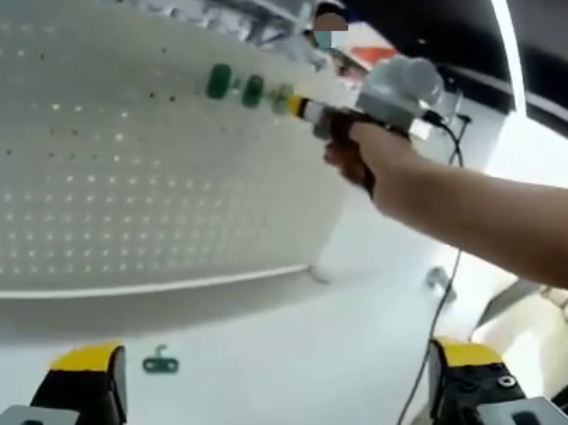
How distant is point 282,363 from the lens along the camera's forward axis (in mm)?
382

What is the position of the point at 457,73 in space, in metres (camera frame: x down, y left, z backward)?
(-2.327, -2.973, -4.075)

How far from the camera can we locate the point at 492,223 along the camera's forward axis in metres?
0.176

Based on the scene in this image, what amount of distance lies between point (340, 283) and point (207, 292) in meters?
0.303

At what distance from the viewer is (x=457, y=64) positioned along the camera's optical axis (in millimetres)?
3729

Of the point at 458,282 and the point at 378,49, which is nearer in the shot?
the point at 458,282

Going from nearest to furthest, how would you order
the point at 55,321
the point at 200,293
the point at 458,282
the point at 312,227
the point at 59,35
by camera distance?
the point at 59,35 → the point at 55,321 → the point at 200,293 → the point at 312,227 → the point at 458,282

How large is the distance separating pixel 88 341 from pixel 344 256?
24.54 inches

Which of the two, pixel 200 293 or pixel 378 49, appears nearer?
pixel 200 293

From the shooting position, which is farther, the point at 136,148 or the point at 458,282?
the point at 458,282

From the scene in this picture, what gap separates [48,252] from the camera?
11.24 inches

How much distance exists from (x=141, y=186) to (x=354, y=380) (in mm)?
400

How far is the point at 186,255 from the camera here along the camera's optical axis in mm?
429

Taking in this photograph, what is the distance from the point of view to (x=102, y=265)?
345 millimetres

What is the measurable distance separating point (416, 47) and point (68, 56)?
188.81 inches

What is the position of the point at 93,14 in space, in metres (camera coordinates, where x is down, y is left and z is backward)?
(-0.191, 0.182, -0.198)

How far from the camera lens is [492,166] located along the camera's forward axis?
13.960ft

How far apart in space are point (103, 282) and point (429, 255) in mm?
1029

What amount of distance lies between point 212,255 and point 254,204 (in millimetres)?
105

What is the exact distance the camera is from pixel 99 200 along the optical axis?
304mm

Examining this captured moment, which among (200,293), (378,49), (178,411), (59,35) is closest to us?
(59,35)

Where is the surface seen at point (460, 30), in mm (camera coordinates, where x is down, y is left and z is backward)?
(-2224, -2205, -2715)

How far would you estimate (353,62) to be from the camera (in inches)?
132.15
